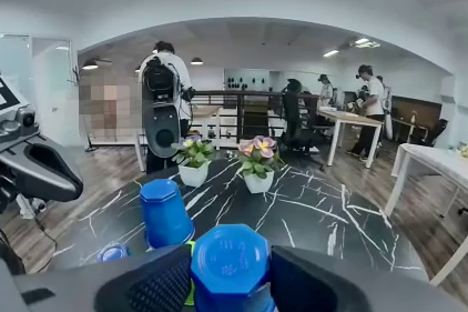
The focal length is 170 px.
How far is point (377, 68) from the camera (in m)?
3.511
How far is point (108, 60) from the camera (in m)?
3.315
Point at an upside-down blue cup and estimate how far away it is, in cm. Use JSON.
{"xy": [165, 214], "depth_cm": 19.0}
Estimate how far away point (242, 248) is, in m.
0.101
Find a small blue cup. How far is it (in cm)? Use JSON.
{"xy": [113, 252], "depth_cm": 18.3}
